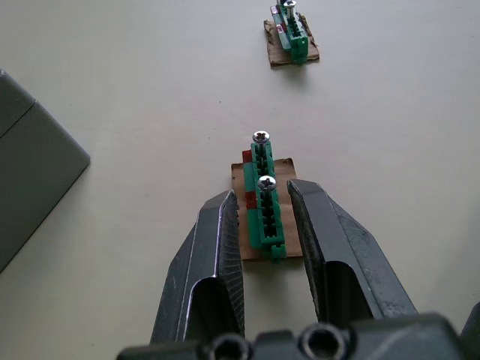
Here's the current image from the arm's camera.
### How long is the green terminal block at (265, 226) from one end to the other (centimeters)? Roughly is fine. Digits only.
5

